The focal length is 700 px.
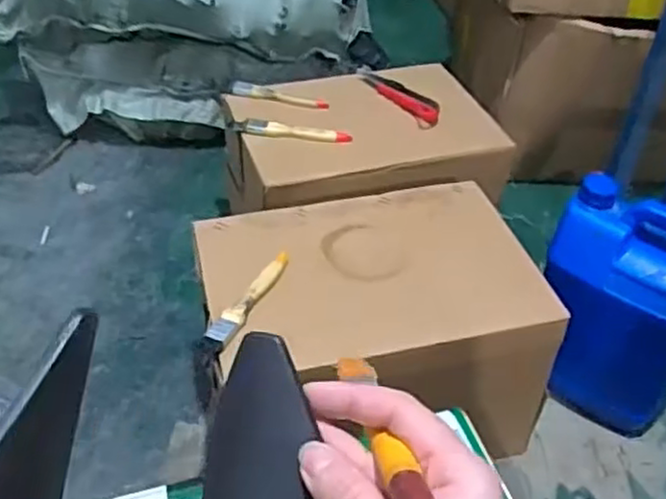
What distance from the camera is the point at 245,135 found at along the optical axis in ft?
3.05

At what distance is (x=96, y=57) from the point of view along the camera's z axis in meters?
1.25

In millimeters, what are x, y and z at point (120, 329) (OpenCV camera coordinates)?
(-300, 113, 993)

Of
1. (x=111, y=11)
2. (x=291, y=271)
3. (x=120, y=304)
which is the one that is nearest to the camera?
(x=291, y=271)

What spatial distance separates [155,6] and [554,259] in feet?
2.43

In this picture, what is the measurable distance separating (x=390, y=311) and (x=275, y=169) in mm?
277

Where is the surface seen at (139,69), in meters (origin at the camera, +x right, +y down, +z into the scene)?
(-0.346, -0.322, 1.258)

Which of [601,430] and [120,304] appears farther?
[120,304]

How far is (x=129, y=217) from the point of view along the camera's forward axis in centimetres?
117.1

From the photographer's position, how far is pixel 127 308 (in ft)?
3.34

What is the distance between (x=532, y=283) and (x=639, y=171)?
424mm

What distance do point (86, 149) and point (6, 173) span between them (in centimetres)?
14.6

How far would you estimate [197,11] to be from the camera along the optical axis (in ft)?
3.71

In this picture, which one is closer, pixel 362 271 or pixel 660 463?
pixel 362 271

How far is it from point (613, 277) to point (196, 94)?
814mm

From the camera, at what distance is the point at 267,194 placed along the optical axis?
860 mm

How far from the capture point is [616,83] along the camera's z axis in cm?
109.3

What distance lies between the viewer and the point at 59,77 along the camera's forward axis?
4.180 feet

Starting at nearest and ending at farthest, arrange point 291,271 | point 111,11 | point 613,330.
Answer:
1. point 291,271
2. point 613,330
3. point 111,11

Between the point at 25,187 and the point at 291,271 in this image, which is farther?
the point at 25,187

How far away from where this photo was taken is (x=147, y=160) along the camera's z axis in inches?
50.53

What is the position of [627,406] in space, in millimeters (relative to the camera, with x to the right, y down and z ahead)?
(368, 197, 880)

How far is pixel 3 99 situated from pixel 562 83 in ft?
3.53
